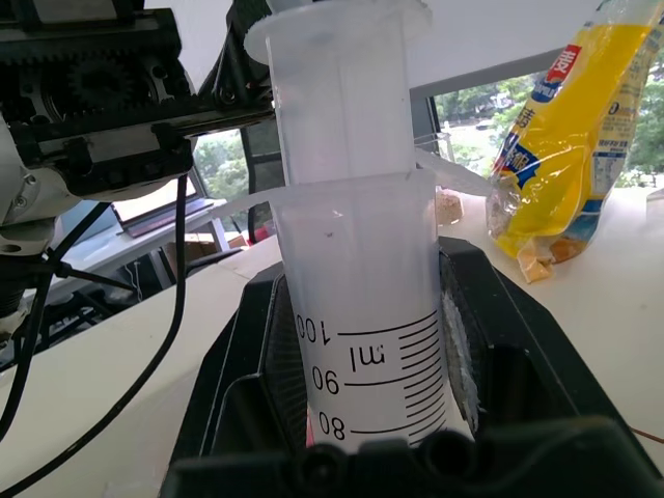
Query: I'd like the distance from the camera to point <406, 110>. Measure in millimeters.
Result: 78 mm
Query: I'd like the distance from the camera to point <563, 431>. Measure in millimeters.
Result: 55 mm
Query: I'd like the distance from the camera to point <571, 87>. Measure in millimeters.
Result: 283 mm
